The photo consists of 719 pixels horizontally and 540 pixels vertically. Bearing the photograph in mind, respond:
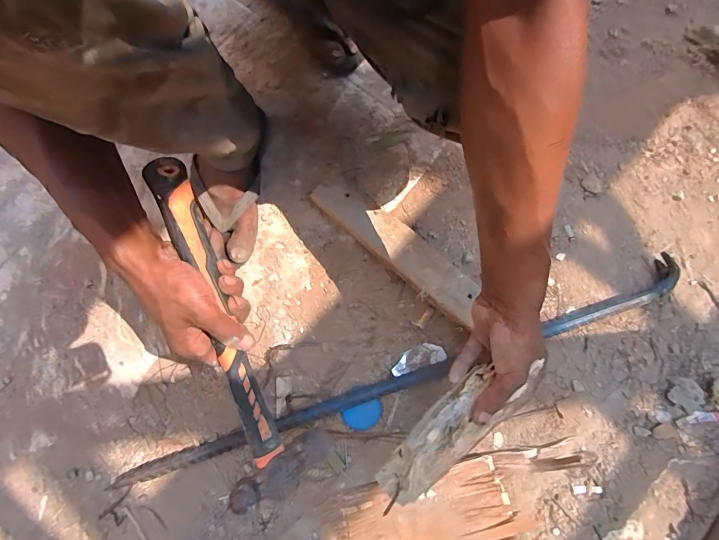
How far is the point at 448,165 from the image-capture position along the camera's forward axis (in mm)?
573

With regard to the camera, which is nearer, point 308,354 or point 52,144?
point 52,144

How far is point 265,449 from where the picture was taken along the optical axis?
0.39m

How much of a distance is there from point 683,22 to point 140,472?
1.05 metres

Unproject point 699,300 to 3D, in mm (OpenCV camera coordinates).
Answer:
(489, 43, 542)

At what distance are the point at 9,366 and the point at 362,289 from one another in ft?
1.67

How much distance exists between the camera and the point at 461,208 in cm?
56.9

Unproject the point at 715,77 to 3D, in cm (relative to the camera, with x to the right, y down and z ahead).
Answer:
(56.4, -30.5, 59.6)

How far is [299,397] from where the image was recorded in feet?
1.68

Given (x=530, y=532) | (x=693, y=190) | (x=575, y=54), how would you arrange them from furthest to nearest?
(x=693, y=190) → (x=530, y=532) → (x=575, y=54)

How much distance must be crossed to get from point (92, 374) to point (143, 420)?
3.80 inches

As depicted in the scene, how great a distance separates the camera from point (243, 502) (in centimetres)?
36.4

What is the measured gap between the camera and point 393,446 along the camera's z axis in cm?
49.2

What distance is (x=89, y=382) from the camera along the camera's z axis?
51.7cm

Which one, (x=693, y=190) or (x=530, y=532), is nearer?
(x=530, y=532)

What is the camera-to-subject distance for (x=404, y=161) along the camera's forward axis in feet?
1.89

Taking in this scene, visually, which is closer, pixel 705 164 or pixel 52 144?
pixel 52 144

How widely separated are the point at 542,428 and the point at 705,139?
0.51 meters

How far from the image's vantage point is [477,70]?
27.4 centimetres

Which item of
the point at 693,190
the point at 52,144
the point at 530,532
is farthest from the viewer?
the point at 693,190

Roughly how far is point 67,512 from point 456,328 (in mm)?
571

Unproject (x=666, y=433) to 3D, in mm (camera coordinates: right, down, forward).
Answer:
(415, 221, 511)

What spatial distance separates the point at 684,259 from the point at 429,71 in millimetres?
496
